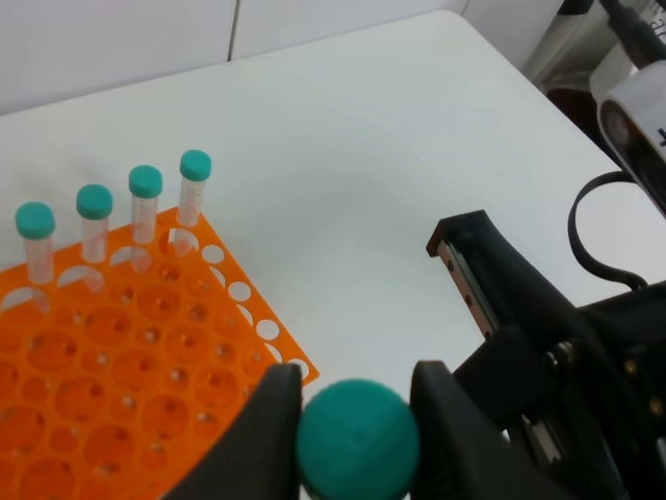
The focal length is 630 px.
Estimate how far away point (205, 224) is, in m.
0.469
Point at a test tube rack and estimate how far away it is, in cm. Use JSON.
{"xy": [123, 380], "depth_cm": 39.8}
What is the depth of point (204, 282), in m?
0.453
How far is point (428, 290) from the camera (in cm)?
53.7
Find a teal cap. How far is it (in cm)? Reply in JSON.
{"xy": [35, 223], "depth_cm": 35.1}
